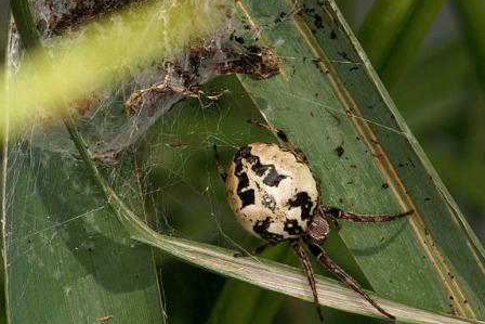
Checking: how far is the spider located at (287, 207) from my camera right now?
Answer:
The spider located at (287, 207) sits about 11.1 centimetres away.
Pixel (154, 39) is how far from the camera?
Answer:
Somewhere near 10.6 centimetres.
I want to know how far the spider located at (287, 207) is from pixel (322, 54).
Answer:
Around 2.1 centimetres.
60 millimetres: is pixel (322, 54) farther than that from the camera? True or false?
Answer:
True.
